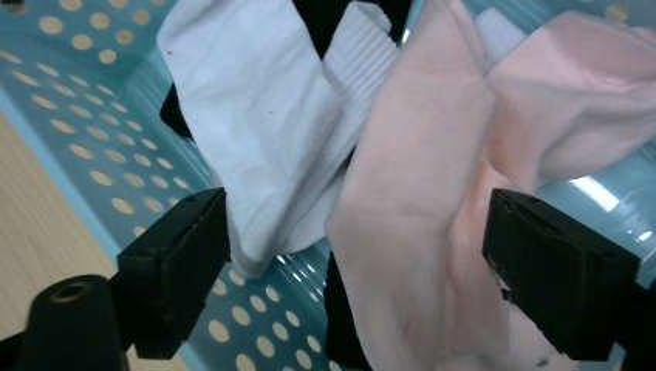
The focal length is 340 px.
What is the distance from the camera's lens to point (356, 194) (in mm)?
132

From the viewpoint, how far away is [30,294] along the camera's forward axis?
0.219 metres

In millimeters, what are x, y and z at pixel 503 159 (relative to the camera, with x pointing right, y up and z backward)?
(71, 10, -135)

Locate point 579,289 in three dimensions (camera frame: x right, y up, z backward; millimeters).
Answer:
(47, -20, -63)

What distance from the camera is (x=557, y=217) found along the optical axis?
0.075m

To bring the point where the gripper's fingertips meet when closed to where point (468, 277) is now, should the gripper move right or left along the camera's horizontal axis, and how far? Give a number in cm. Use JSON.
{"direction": "right", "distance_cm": 4.5}

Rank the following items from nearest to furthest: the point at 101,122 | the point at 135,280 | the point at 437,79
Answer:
the point at 135,280 < the point at 437,79 < the point at 101,122

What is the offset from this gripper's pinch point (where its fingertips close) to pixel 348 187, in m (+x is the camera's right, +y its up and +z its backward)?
(0.000, 0.005, -0.020)

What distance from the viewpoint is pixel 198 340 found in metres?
0.106

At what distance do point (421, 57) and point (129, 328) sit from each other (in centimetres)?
12.4

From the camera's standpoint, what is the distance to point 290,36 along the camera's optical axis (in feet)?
0.555

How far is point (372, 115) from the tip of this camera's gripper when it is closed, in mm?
40

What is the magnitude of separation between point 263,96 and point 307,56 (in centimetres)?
2.8

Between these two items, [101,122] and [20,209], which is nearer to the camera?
[101,122]

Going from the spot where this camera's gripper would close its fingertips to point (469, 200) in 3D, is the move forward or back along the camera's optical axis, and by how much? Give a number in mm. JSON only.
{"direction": "forward", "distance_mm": 21}

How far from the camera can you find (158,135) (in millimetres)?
197

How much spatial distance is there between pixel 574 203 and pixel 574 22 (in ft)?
0.263

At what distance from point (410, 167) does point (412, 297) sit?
1.90 inches

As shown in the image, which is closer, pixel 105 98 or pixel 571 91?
pixel 571 91

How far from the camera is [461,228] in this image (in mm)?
131

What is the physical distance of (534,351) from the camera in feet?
0.432

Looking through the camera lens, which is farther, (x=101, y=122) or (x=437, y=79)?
(x=101, y=122)

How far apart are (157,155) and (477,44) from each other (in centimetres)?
16.5

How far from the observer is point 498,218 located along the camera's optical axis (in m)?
0.088

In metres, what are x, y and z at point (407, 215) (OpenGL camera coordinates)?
(0.030, -0.011, -0.126)

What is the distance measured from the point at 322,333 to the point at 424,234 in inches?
3.11

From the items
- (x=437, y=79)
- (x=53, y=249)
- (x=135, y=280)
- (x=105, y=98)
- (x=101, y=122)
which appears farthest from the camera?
(x=53, y=249)
